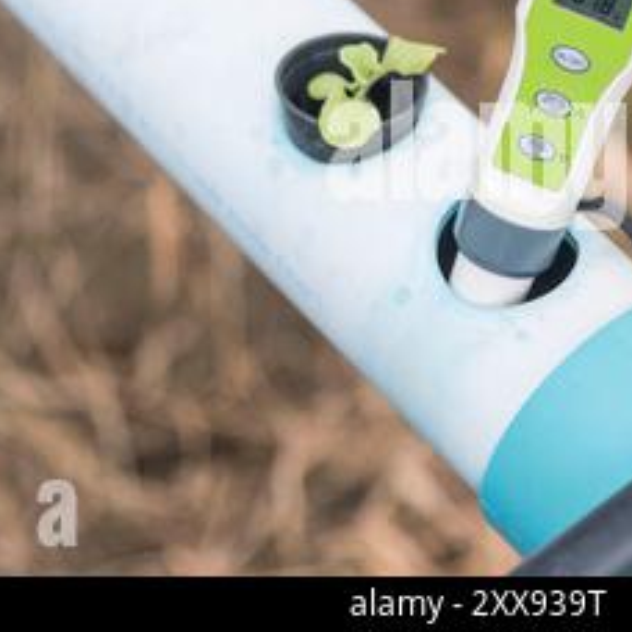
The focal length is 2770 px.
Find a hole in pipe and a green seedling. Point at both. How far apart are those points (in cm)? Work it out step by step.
Hole in pipe: pixel (539, 284), depth ≈ 91.2 cm
Green seedling: pixel (356, 90), depth ≈ 94.7 cm
Offset across the image ≈ 9.0 cm
Depth offset = 94.7 - 91.2 = 3.5 cm
Straight-line distance = sqrt(offset across the image^2 + depth offset^2) = sqrt(9.0^2 + 3.5^2) = 9.7 cm
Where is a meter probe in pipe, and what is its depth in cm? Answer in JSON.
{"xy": [575, 54], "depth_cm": 84.7}
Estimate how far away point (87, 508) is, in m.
1.241
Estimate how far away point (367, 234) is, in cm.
92.6
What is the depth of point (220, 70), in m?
0.957
